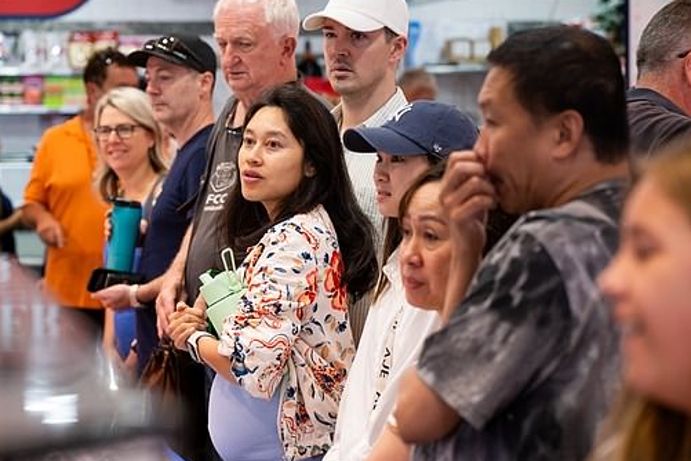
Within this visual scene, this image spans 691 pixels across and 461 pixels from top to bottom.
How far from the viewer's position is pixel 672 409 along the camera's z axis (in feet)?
4.82

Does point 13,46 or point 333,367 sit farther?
point 13,46

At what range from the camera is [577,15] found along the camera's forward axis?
797 centimetres

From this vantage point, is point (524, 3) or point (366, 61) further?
point (524, 3)

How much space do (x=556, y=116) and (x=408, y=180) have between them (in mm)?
1126

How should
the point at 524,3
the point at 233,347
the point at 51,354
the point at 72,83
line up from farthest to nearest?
the point at 72,83 → the point at 524,3 → the point at 233,347 → the point at 51,354

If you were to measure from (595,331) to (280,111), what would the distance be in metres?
1.83

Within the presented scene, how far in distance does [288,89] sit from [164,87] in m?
1.14

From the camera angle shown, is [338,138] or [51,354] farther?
[338,138]

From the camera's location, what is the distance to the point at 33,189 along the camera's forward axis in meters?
6.31

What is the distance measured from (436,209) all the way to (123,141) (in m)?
2.99

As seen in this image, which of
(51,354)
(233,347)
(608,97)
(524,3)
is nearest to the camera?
(51,354)

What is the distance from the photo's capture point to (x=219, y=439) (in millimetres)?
3471

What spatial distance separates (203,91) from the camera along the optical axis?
15.5 feet

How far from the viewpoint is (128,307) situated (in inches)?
186

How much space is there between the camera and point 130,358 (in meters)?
4.91

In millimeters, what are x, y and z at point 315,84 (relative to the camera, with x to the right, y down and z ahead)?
(-196, -942, 9125)

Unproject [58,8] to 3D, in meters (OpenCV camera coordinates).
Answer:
(-2.39, -1.85, 11.71)

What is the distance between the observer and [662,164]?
1.38 m

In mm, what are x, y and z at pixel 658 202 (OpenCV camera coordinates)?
(297, -27, 1346)

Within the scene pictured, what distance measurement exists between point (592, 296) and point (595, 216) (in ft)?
0.37

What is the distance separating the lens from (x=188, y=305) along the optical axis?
4.01m

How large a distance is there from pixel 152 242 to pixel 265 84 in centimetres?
78
